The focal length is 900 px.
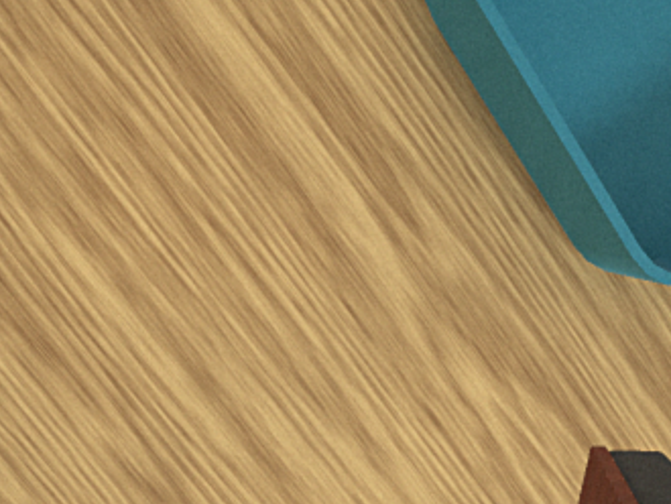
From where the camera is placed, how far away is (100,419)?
190mm

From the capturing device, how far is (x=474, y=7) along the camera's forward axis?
0.576 feet

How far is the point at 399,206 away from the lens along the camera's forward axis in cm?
20.0

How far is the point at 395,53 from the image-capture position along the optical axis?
0.196 meters

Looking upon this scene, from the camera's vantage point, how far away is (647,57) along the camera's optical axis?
0.673 feet

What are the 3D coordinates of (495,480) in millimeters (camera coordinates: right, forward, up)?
(37, 211, -54)

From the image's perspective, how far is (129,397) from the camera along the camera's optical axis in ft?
0.625

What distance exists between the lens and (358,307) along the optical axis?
0.200 m

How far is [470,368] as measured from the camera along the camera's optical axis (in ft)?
0.679

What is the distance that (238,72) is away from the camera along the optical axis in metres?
0.189
